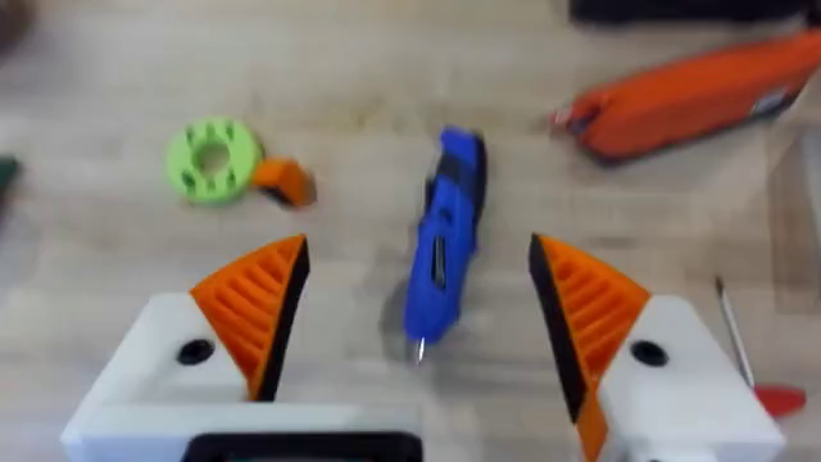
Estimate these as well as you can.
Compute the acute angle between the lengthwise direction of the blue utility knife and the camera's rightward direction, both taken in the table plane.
80 degrees
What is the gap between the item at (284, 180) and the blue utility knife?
0.11 m
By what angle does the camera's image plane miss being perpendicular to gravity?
12 degrees
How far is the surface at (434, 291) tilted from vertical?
87 degrees
